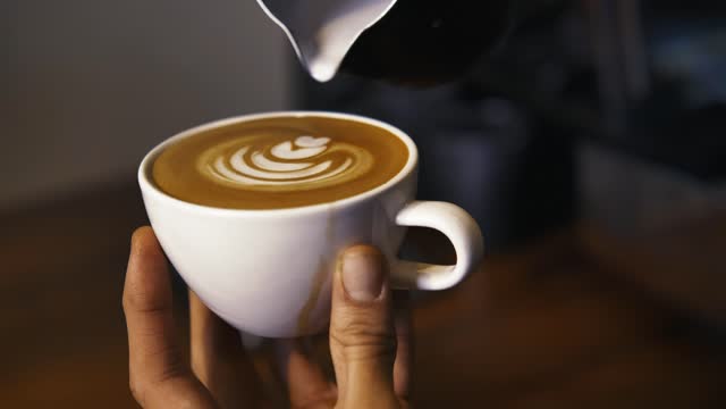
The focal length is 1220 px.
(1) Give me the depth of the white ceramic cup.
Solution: 16.0 in
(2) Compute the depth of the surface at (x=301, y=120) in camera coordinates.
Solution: 19.6 in
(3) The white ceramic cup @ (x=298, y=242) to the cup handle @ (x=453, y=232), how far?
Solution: 2.1 in
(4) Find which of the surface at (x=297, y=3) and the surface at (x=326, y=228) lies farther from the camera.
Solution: the surface at (x=297, y=3)
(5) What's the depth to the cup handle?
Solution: 16.5 in
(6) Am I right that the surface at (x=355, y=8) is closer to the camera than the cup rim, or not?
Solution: no
